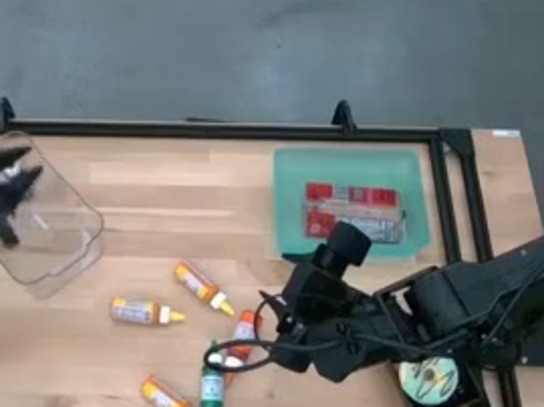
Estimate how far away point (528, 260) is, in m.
0.642
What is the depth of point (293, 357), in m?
0.754
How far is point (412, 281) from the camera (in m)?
0.662
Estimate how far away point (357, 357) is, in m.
0.623
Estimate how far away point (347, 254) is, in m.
0.755
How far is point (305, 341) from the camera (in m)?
0.769
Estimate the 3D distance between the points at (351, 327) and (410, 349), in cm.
6.9
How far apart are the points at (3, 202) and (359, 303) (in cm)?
46.2
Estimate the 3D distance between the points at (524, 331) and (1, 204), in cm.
74.3
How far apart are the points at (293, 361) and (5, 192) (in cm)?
42.2
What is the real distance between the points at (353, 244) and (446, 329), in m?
0.161
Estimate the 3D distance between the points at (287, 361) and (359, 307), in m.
0.108
